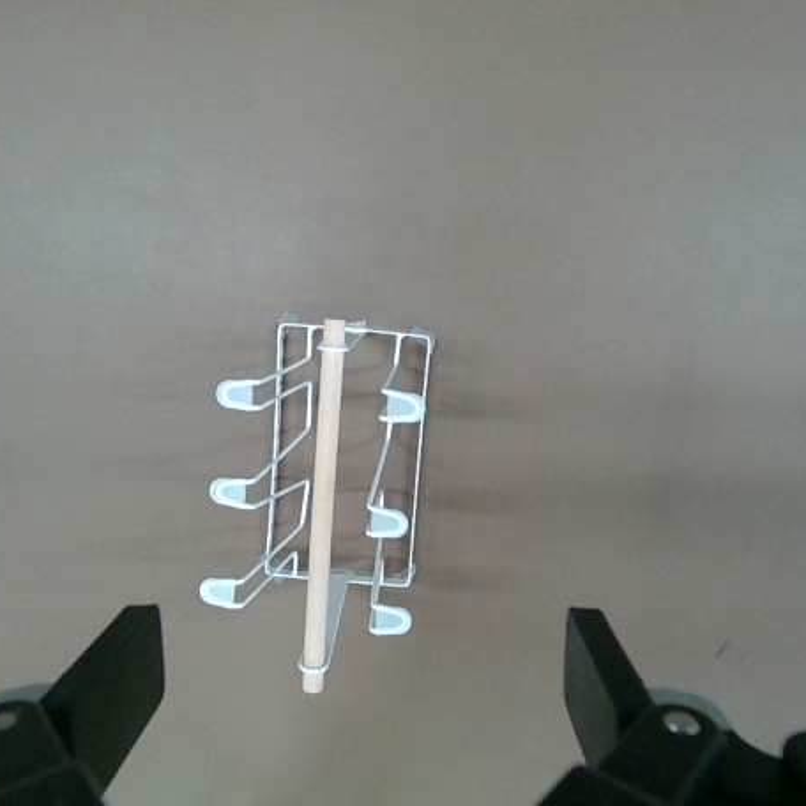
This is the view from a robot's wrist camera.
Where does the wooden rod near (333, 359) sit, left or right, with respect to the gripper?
left
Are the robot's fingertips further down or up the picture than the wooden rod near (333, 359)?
down
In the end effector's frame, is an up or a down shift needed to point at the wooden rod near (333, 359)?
up
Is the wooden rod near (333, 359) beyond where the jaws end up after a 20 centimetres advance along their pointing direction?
yes
